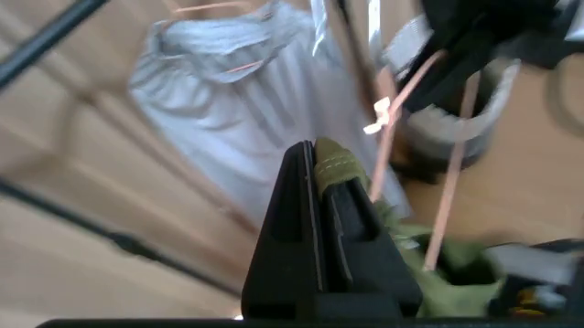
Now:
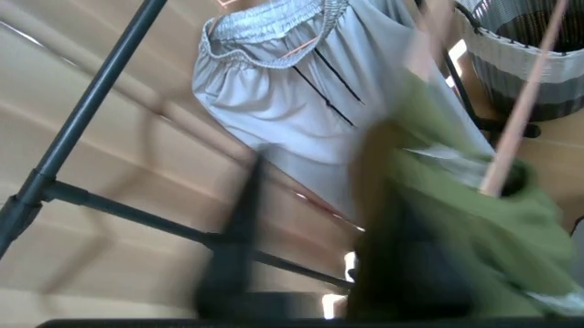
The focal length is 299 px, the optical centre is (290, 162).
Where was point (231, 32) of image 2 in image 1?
[180, 37]
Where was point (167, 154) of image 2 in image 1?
[85, 144]
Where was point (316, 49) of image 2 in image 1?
[257, 72]
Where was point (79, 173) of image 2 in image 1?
out of view
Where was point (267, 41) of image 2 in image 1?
[214, 54]
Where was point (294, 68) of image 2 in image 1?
[233, 85]
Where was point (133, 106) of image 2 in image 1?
[57, 88]
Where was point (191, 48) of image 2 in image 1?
[134, 44]
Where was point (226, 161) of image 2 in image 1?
[151, 162]
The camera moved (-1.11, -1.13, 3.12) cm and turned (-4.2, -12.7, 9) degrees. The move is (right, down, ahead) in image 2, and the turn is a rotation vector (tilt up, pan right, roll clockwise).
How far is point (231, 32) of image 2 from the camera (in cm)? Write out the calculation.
Match in image 1: (180, 37)
Lens distortion: small
Without the rotation = (180, 37) rotated by (4.2, 12.7, -9) degrees = (229, 32)
Disparity in x = 229 − 231 = -2 px, too small to triangulate
Estimated depth ≈ 52.0 cm
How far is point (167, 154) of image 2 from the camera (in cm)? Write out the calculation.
Match in image 1: (85, 144)
Lens distortion: small
Without the rotation = (85, 144) rotated by (4.2, 12.7, -9) degrees = (168, 149)
Disparity in y = 149 − 154 = -5 px, too small to triangulate
Estimated depth ≈ 65.9 cm
